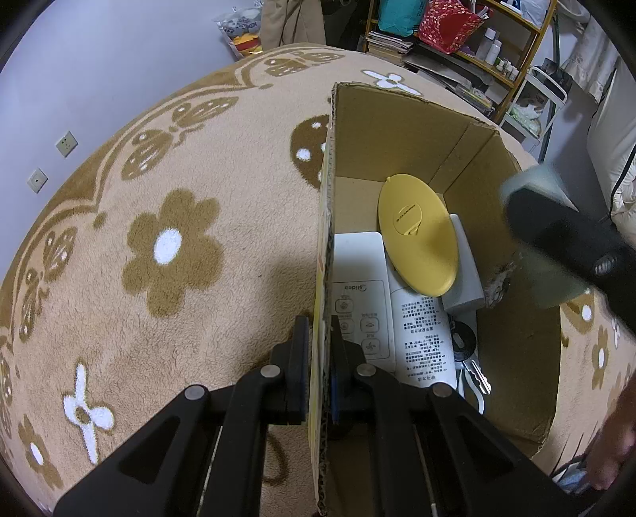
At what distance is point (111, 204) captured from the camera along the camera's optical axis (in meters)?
0.22

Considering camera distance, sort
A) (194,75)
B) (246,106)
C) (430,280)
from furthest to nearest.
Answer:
(194,75) → (246,106) → (430,280)

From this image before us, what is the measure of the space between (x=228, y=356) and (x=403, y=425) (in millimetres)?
150

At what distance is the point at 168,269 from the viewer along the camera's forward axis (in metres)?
0.19

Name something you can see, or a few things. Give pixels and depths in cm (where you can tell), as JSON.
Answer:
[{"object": "tan flowered blanket", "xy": [167, 247], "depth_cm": 19.9}, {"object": "white bottle", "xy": [423, 338], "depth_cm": 13.9}, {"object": "yellow lid", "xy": [417, 235], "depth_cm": 15.4}, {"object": "grey block", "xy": [465, 275]}, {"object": "cardboard box", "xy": [402, 131], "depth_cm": 17.0}, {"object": "white remote", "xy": [360, 286], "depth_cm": 17.0}]

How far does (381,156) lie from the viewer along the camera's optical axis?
201 millimetres

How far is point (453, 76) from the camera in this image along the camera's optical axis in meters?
0.71

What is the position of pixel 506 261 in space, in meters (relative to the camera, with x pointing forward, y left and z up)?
(0.144, -0.145, -0.001)

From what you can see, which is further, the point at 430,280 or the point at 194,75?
the point at 194,75

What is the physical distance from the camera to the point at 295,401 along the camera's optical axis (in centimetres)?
6.9

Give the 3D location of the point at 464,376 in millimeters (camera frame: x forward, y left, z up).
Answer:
(158, -123, -95)

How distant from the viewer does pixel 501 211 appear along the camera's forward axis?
150mm

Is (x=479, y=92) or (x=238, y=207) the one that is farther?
(x=479, y=92)

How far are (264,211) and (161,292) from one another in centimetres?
11.9

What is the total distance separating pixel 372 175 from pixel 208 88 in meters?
0.34

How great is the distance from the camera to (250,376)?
2.93 inches

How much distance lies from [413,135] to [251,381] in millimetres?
202

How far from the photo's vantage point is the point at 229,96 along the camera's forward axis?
11.84 inches
